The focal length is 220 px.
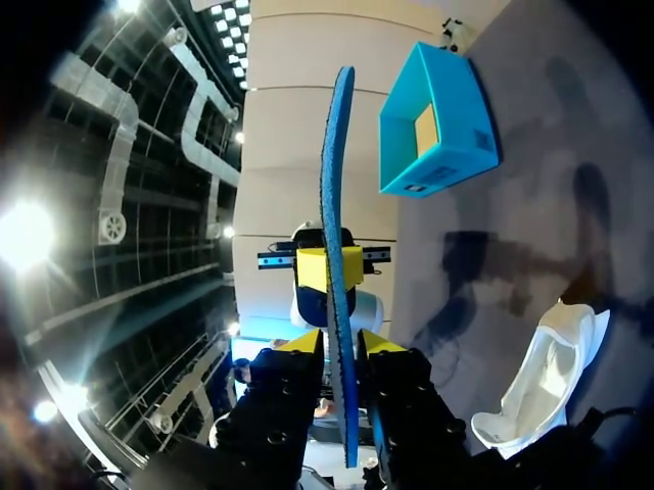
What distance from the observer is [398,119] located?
24.93 inches

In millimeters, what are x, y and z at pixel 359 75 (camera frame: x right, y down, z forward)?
(158, -1573, 1440)

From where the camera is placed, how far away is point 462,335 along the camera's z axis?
0.41 metres

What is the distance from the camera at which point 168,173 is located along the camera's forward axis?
11.423 ft

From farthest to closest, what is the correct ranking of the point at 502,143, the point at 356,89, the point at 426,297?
1. the point at 356,89
2. the point at 426,297
3. the point at 502,143

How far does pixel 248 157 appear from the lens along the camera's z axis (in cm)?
174.3

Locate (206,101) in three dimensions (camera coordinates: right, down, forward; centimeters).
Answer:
(-340.0, -378.4, 363.9)

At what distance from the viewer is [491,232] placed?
0.34 metres

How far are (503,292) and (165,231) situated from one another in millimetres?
5520

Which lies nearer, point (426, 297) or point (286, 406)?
point (286, 406)

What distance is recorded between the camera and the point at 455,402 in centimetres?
36.5

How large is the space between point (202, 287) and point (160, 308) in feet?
5.51

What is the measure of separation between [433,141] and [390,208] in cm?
136.6

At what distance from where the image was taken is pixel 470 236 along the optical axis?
409 millimetres

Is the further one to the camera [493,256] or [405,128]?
[405,128]

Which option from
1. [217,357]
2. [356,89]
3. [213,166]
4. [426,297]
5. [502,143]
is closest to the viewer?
[502,143]

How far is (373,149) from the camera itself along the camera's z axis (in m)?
1.77

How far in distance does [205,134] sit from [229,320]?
5692mm

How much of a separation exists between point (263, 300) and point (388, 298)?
1.20 meters

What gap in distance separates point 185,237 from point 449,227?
226.97 inches

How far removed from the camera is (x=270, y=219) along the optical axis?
1.80 m

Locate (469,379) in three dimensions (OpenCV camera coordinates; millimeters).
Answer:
(277, 277, 343)

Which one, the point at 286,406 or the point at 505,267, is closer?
the point at 286,406
